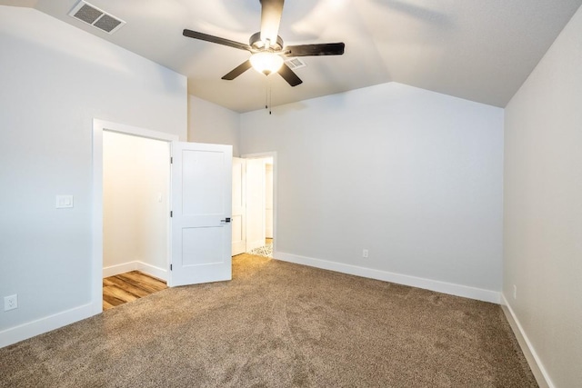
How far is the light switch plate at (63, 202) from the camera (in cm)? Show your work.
Endpoints: (55, 201), (73, 201)
Physical span ≈ 18.0 cm
Span in pixels = 73 - 55 = 18 px
Focal length ≈ 250 px
Distance from the camera = focal length × physical span / span in pixels = 250 × 18.0 / 18 = 250.0 cm
